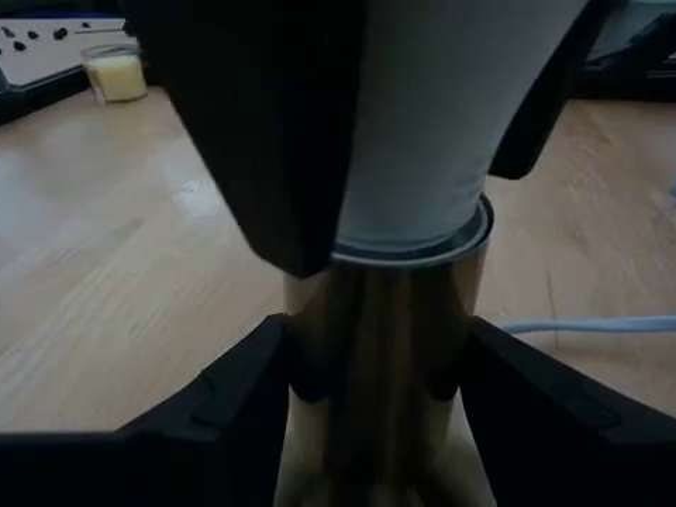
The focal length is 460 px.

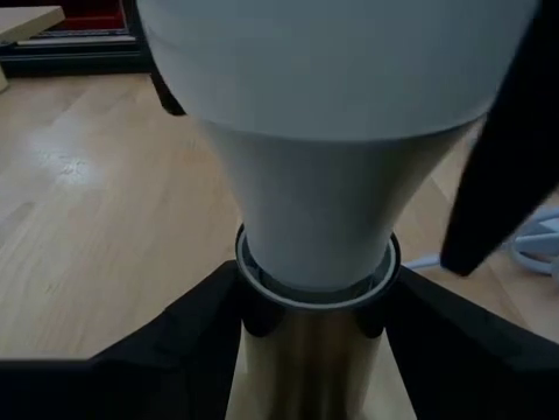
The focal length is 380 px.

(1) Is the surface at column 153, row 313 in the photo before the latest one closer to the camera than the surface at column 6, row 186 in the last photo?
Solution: yes
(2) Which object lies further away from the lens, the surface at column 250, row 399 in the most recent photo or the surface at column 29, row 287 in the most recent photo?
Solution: the surface at column 29, row 287 in the most recent photo
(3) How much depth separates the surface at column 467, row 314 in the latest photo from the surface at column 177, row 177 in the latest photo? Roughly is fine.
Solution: 0.18 m
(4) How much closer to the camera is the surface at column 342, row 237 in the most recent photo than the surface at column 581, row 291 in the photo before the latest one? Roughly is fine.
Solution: 0.12 m
